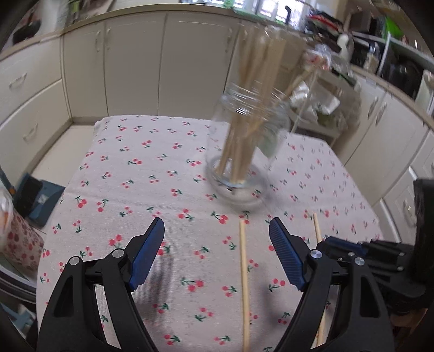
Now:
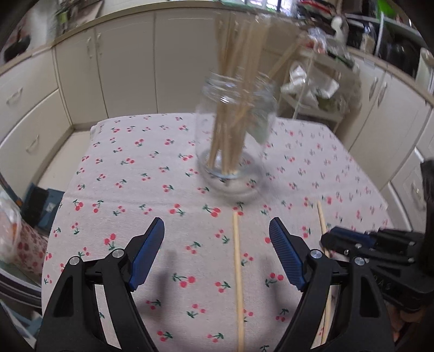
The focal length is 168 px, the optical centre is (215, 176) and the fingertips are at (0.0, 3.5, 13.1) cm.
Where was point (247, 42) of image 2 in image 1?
[266, 58]
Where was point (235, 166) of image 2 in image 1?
[243, 176]
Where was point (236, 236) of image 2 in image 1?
[242, 243]
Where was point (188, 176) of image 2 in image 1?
[196, 182]
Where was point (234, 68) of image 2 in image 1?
[252, 82]
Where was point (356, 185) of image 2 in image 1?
[352, 200]
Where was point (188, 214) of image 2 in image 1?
[197, 220]
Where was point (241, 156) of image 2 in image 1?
[248, 167]
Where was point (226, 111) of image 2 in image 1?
[241, 122]
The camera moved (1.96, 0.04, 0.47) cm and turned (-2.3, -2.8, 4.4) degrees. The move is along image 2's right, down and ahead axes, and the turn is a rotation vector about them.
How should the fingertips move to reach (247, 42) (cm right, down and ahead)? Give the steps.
Same point in image 1: (266, 58)
Lens distortion: too large to triangulate
Depth ≈ 13.0 cm
Right of the camera ≈ 3.3 cm
Down from the camera ≈ -13.9 cm
Offset = (right, down, depth) - fingertips = (3.3, -13.9, 13.0) - (0.0, 3.5, 13.1) = (3.3, -17.4, -0.1) cm
If I closed now, would that point be between the fingertips? no
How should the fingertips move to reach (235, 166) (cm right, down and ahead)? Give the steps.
Same point in image 1: (243, 176)
Lens distortion: small
With the camera's turn undone = (243, 176) rotated by (2.3, 2.8, -4.4) degrees = (251, 167)
Parallax in x = 251 - 235 = 16 px
Pixels from centre = 251 - 215 = 36 px
Depth = (focal length * move right - pixels from centre * move ahead) / parallax = (168 * 1.96 - 36 * 0.47) / 16 = (329.28 - 16.92) / 16 = 312.36 / 16 = 19.5 cm
Right of the camera = (x - centre x) * depth / focal length = (235 - 215) * 19.5 / 168 = 2.3 cm
Down from the camera = (y - centre y) * depth / focal length = (166 - 176) * 19.5 / 168 = -1.2 cm
Offset = (right, down, depth) - fingertips = (2.3, -1.2, 19.5) - (0.0, 3.5, 13.1) = (2.3, -4.7, 6.4) cm
If I closed now, would that point be between the fingertips? no
